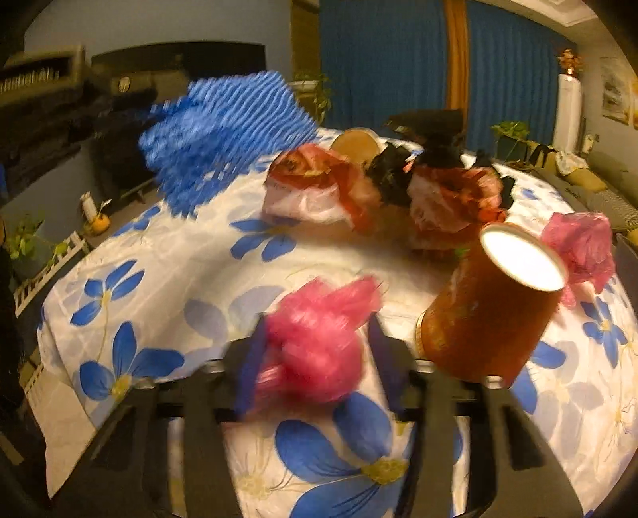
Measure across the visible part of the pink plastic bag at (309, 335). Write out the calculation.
Real size: about 4.3 cm
Opposite edges: (267, 329), (360, 343)
Size in pixels = sqrt((360 - 267)^2 + (343 - 329)^2) = 94 px
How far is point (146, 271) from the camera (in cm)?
21.5
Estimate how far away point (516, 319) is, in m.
0.074
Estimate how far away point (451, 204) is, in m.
0.158
